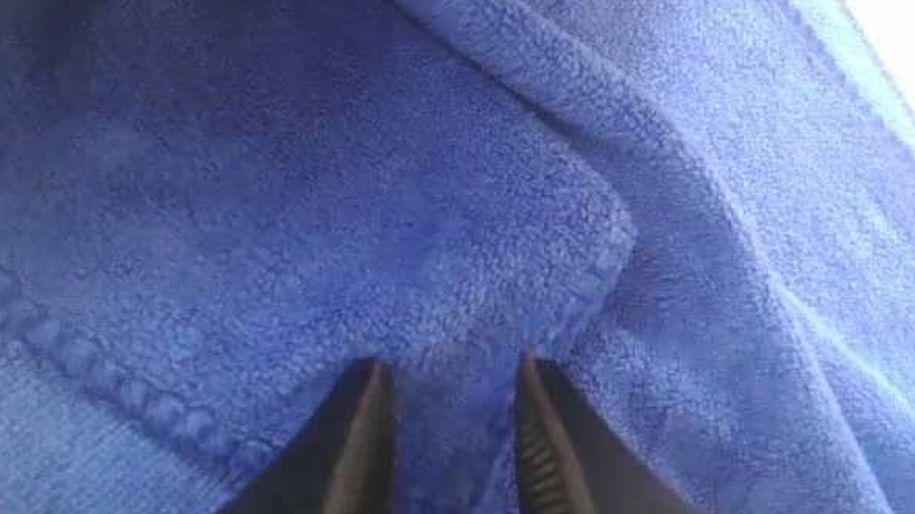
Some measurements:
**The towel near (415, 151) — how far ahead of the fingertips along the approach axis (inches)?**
Close to 2.0 in.

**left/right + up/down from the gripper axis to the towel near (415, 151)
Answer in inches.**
You'd move 0.3 in left and 1.1 in up.

